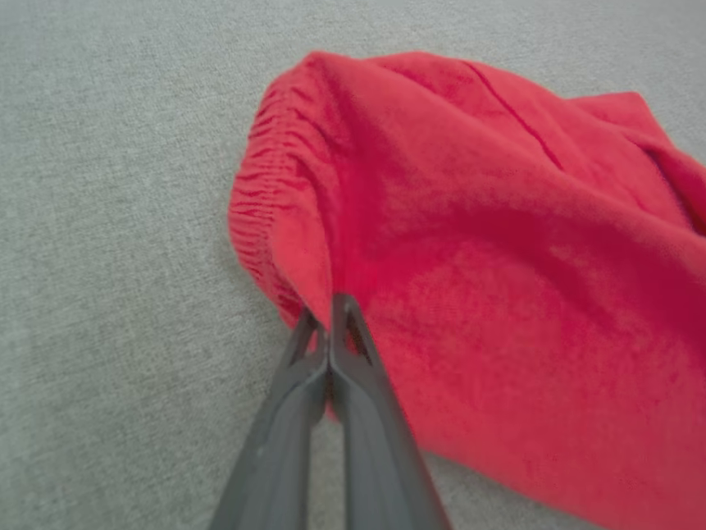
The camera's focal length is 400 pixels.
From where the camera sits, does point (383, 7) lie nearer than point (499, 258)?
Options: Yes | No
Answer: No
Is the distance from the camera to point (203, 22) smaller than the distance from the camera to point (111, 399)?
Options: No | Yes
Answer: No
Let me know the depth of point (116, 84).
Options: 4.0in | 6.0in | 2.7in
Answer: 6.0in
